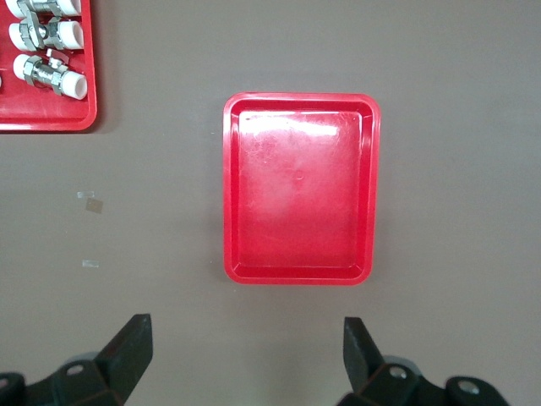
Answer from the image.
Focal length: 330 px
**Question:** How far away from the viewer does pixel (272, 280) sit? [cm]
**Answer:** Roughly 58.5 centimeters.

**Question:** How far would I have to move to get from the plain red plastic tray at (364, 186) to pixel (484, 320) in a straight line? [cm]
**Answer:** ~35.9 centimeters

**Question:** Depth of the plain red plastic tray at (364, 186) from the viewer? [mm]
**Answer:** It's about 579 millimeters away.

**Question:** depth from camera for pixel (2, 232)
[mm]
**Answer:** That's 607 millimeters.

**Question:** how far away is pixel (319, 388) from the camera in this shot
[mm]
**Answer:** It's about 651 millimeters away.

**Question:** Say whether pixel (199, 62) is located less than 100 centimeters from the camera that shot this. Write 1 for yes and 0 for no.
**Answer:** 1

